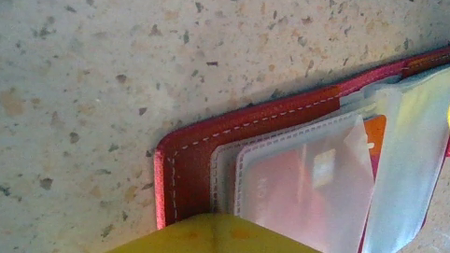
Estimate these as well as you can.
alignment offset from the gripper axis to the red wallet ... left 0 inches, up 1 inch
